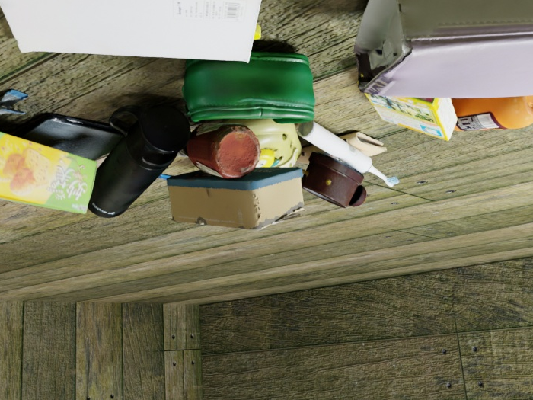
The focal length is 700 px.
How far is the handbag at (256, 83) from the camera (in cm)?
71.7
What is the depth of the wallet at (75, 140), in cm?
89.0
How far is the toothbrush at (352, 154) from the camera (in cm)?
97.9
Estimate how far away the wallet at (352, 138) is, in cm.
103.0
